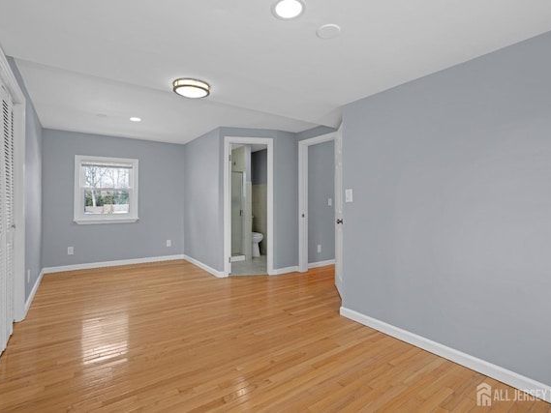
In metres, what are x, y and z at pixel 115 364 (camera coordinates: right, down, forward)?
(-1.15, 1.14, 2.10)

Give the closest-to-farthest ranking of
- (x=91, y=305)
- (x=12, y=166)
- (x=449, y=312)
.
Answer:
(x=449, y=312) < (x=12, y=166) < (x=91, y=305)

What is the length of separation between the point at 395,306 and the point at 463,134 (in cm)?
150

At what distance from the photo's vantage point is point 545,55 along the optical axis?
1842 mm

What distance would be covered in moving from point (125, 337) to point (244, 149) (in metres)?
4.17

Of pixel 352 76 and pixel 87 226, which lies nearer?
pixel 352 76

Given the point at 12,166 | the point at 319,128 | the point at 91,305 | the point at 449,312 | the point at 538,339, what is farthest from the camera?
the point at 319,128

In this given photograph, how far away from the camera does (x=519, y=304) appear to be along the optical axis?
1943 mm

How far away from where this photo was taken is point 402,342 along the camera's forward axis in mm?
2520

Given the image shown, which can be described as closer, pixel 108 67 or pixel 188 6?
pixel 188 6

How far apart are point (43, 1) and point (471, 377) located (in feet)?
11.3

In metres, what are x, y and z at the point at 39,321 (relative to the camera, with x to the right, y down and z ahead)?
(-2.28, 1.11, 2.81)

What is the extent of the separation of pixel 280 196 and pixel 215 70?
2.57 m

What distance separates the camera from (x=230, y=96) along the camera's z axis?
2938 millimetres

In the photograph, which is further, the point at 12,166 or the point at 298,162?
the point at 298,162

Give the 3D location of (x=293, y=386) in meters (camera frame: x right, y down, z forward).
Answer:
(0.12, 1.15, 1.88)

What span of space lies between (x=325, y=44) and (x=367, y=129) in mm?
1122

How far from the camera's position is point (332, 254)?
5.48 metres

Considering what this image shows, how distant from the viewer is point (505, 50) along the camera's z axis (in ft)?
6.56

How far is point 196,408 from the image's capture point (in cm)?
166

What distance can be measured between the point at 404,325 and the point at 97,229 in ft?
16.3

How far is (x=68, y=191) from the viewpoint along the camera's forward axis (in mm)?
4838

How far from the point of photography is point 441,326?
7.62ft
